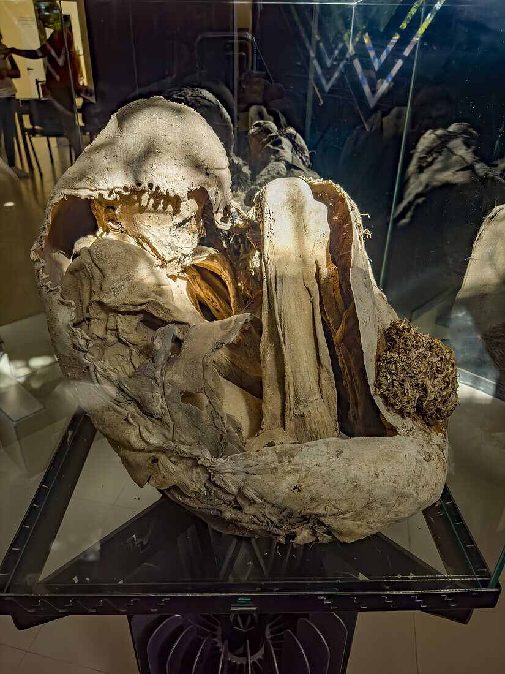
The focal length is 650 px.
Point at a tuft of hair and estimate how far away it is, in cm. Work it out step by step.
Position in the image: (417, 374)
Edges: (391, 321), (442, 420)
Span in the image = √((442 - 391)² + (420 - 321)²) = 111 px
True span ≈ 14.0 cm
Depth = focal length × true span / span in the image = 650 × 14.0 / 111 = 82.0 cm
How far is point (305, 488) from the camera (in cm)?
74.0
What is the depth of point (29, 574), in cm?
83.4
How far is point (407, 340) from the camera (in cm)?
84.2
